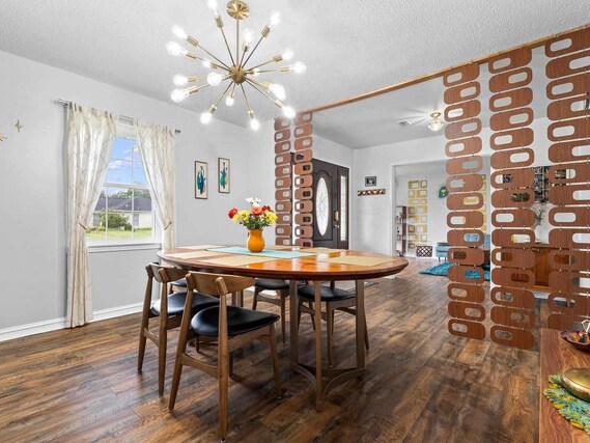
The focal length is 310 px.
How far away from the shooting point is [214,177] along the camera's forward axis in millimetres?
4504

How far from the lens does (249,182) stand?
4.94 meters

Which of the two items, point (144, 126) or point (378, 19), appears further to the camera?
point (144, 126)

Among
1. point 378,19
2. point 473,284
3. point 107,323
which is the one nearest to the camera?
point 378,19

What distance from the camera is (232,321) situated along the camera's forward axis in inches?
70.3

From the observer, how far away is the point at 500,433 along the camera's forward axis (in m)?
1.50

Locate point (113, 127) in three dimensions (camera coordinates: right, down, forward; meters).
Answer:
(-1.97, -1.03, 3.47)

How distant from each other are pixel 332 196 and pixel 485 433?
193 inches

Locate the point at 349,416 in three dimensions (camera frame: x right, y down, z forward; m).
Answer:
(0.30, 1.05, 1.66)

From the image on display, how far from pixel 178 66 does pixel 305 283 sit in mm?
2457

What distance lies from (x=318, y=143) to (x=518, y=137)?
3.58 metres

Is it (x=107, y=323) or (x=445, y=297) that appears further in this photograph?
(x=445, y=297)

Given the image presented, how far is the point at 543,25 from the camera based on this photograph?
7.64 ft

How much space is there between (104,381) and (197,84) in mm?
2913

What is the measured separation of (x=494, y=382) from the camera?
1980mm

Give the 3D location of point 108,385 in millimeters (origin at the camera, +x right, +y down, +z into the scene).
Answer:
(-1187, 1046, 2036)

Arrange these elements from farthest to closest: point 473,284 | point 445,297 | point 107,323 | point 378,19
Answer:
point 445,297 → point 107,323 → point 473,284 → point 378,19

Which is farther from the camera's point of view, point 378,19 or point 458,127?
point 458,127

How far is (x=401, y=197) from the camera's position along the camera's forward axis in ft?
33.1

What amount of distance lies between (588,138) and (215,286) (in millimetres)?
2874

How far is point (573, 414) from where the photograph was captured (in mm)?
666

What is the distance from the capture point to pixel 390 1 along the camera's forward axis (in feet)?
7.04

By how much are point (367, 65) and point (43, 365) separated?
3.69m
